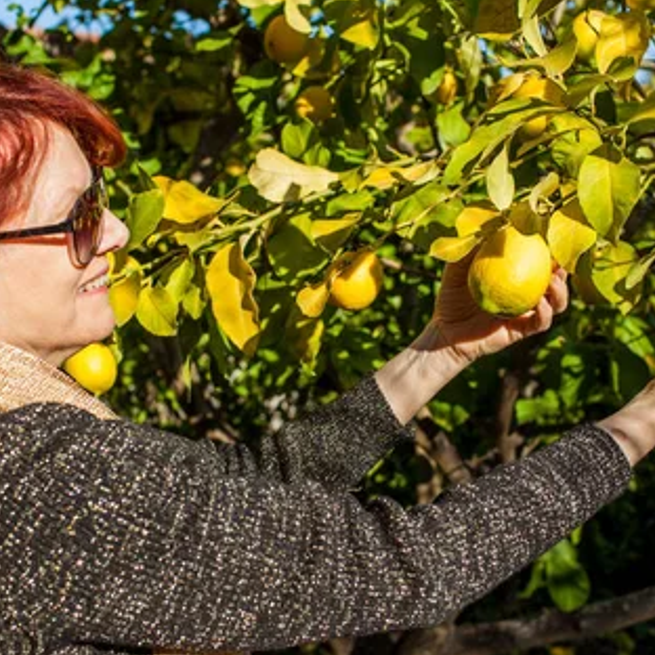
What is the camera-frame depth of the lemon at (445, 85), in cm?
192.2
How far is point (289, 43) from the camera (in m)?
1.70
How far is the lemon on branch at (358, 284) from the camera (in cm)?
139.3
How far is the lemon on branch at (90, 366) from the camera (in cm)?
155.4
